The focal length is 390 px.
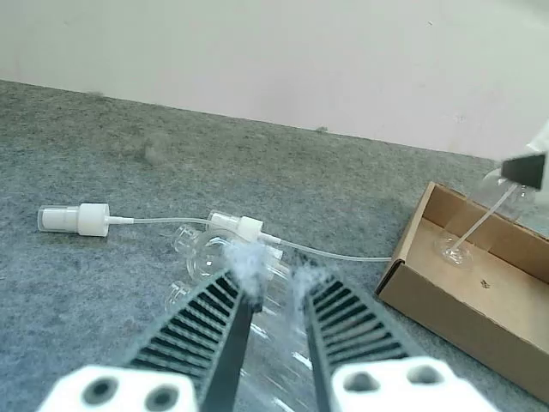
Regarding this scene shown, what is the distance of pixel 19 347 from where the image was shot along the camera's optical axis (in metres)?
0.20

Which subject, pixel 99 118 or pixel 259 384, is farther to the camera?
pixel 99 118

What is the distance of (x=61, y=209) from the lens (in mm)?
257

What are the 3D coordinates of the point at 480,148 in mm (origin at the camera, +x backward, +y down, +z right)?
(-580, -85, 308)

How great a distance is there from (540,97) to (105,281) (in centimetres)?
59.8

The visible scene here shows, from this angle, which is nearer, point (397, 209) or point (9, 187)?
point (9, 187)

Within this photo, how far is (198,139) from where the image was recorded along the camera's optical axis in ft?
1.33

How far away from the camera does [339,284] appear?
112mm

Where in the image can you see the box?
[462,293]

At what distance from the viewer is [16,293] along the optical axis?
0.730 feet

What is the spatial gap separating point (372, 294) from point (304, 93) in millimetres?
268

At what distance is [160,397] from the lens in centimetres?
7.4

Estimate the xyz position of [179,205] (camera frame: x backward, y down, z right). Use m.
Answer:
(-0.319, 0.000, -0.078)

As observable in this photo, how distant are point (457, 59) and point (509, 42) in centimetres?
6.7

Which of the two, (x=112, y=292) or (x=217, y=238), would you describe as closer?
(x=112, y=292)

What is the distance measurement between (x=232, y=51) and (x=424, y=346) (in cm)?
33.9

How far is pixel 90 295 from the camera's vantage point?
0.23m

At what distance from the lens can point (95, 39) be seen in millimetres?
388
